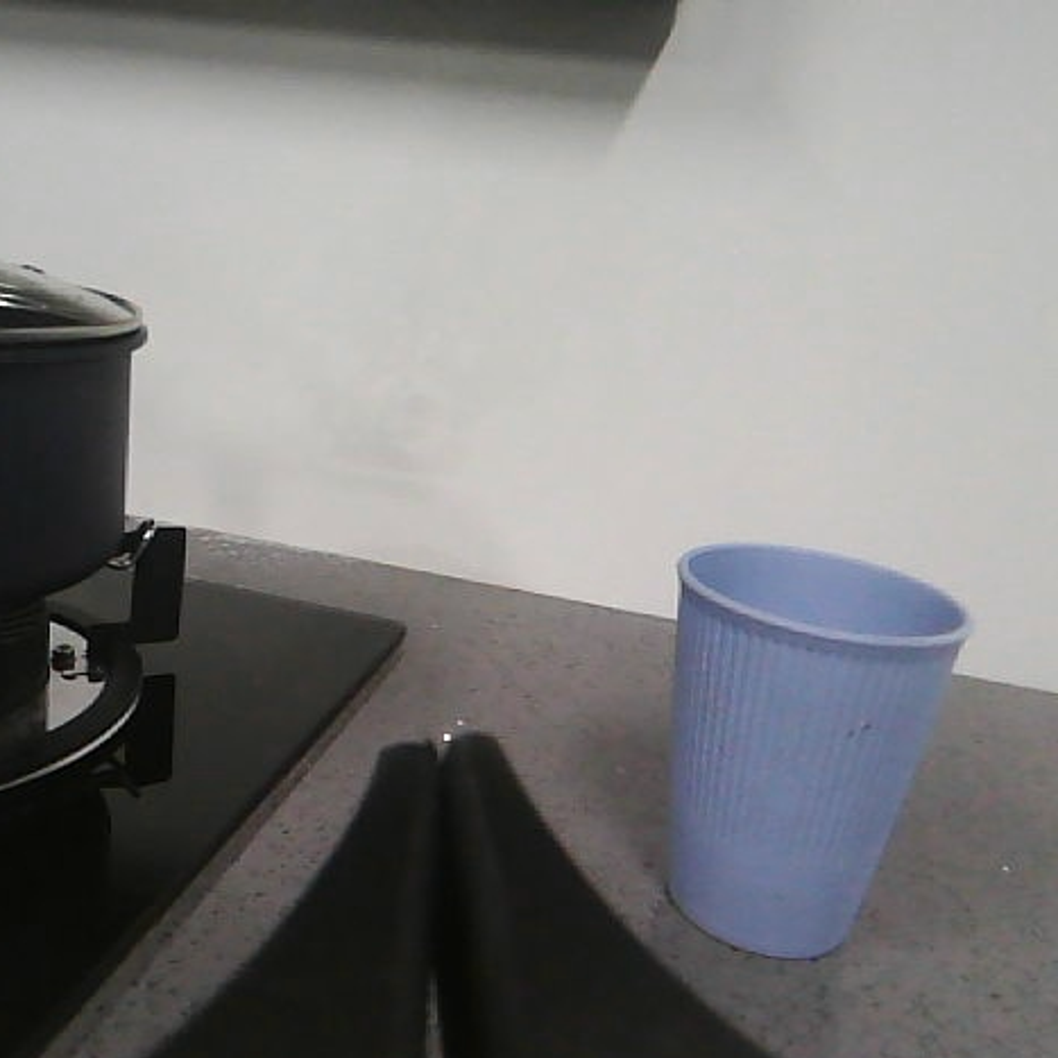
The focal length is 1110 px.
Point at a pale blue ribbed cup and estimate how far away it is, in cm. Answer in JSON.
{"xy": [814, 655], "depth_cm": 28.3}
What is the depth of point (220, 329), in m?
0.626
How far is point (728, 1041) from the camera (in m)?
0.064
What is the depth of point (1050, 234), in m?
0.527
